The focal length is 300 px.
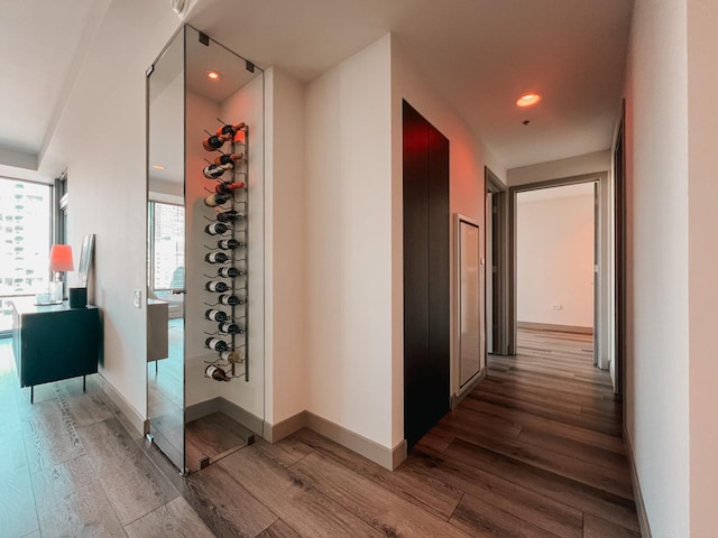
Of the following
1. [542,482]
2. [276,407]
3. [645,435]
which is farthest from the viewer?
[276,407]

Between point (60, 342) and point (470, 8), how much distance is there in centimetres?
416

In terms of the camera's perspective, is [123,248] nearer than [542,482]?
No

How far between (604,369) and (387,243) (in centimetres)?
359

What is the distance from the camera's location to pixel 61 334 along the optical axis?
2.78 meters

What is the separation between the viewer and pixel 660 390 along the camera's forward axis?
1.07 meters

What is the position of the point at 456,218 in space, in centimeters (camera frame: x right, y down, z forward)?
(86, -45, 262)

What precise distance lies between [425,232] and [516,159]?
2.58 m

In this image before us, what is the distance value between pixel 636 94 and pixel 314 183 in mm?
1891

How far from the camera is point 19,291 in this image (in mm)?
4707

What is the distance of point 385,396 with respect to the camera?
5.90 ft

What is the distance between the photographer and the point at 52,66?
2541 millimetres

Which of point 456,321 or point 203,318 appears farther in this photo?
point 456,321

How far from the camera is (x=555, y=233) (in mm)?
6070

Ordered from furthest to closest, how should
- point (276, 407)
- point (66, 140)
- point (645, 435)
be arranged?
point (66, 140), point (276, 407), point (645, 435)

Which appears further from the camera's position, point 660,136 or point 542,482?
point 542,482

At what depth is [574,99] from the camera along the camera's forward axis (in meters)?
2.46

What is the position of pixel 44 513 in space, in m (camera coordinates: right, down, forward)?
(-1.51, 1.18, 1.43)

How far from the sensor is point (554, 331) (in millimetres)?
5984

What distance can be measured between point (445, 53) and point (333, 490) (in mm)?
2728

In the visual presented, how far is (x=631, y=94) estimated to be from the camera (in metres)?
1.72

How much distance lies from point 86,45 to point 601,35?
3.47m

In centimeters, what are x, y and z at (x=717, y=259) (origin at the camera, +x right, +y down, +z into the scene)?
(89, -2, 74)
